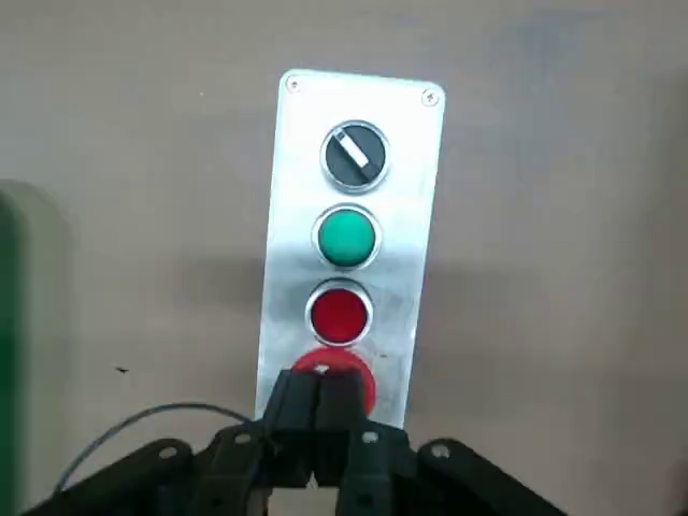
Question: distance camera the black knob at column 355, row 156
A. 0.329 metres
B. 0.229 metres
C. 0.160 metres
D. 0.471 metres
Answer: C. 0.160 metres

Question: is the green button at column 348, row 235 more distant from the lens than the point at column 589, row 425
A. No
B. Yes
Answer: A. No

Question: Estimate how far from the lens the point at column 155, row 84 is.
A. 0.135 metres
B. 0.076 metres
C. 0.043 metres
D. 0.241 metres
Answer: D. 0.241 metres

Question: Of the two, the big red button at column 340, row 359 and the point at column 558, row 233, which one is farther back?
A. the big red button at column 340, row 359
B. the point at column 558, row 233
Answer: B. the point at column 558, row 233

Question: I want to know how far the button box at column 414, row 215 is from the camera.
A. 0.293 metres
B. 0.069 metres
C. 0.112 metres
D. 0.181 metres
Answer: D. 0.181 metres

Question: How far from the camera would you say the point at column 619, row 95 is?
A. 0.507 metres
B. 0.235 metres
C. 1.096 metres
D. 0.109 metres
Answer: B. 0.235 metres

